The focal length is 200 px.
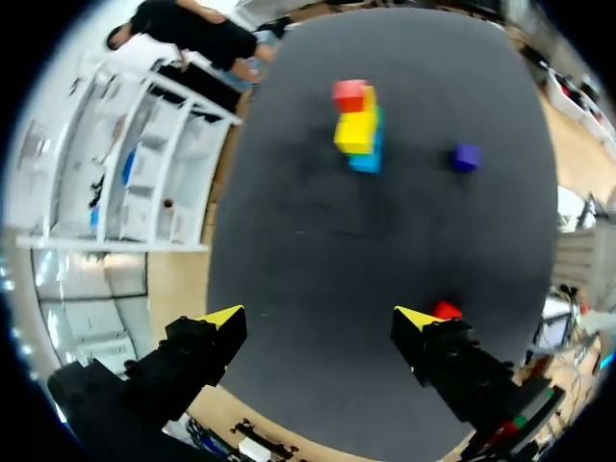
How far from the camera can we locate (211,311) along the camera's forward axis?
42.0 centimetres

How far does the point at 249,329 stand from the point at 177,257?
6.196ft

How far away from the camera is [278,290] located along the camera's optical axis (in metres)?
0.338

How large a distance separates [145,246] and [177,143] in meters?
0.854

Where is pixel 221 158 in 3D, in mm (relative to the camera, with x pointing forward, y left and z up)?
(1514, 821, 661)

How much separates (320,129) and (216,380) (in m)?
0.369

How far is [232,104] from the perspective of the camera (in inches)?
58.00

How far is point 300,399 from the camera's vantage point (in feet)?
0.988

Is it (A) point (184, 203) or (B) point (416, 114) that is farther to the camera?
(A) point (184, 203)

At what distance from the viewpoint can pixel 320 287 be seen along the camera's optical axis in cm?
30.7

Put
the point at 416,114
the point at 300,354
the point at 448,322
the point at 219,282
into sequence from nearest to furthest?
the point at 448,322 → the point at 416,114 → the point at 300,354 → the point at 219,282

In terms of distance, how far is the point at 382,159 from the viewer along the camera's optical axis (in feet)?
0.916

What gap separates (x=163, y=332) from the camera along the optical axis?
1911 mm

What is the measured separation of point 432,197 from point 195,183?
166.5cm

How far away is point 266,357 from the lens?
0.340 meters

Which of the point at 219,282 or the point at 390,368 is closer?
the point at 390,368

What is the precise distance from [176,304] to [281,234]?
2.143 m

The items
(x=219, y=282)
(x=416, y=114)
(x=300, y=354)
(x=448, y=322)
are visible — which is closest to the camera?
(x=448, y=322)

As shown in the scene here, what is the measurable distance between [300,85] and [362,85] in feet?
0.856

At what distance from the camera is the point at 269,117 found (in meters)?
0.385

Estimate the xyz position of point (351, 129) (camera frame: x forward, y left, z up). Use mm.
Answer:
(208, -39, 122)

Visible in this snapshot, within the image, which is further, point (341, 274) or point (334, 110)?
point (334, 110)

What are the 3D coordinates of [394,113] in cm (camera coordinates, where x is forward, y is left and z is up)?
(27.2, -12.6, 20.1)
